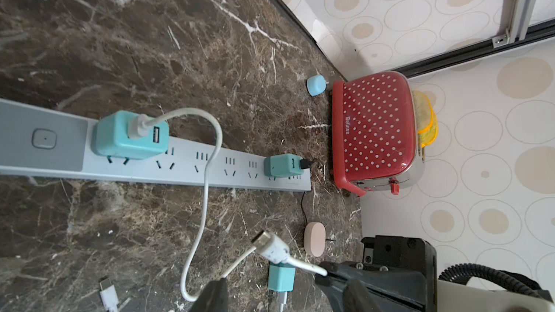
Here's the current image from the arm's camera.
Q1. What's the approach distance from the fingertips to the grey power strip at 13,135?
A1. approximately 0.087 meters

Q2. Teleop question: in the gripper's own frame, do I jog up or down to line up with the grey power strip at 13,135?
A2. up

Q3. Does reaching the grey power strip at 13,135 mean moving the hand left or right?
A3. left

